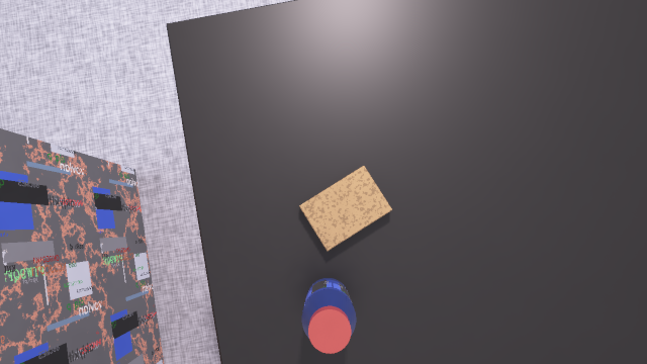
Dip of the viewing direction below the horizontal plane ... 84°
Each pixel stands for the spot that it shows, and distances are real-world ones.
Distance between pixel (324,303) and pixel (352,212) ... 4.6 inches
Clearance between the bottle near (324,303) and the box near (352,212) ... 1.1 inches
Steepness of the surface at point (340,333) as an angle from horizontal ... 0°
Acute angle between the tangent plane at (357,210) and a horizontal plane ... 0°
